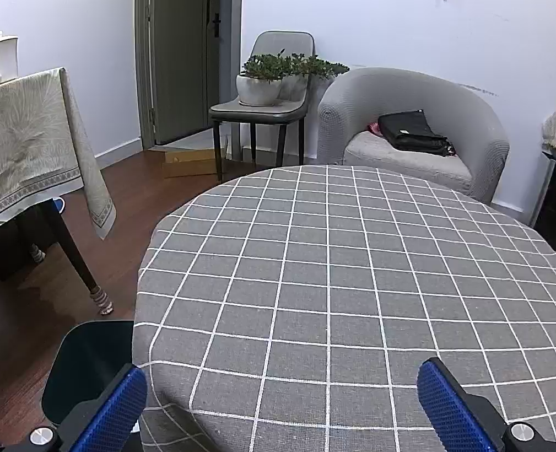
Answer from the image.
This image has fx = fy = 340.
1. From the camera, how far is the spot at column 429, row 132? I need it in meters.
1.35
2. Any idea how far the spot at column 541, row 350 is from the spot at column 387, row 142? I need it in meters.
1.25
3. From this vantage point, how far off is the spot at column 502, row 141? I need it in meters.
0.95
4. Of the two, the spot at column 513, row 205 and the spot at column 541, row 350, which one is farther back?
spot at column 513, row 205
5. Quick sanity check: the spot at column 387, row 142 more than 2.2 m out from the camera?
No
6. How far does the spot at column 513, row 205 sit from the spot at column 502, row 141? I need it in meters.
0.80
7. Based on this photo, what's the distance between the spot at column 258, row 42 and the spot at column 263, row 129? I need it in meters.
0.54
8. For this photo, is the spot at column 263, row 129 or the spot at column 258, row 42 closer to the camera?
spot at column 258, row 42
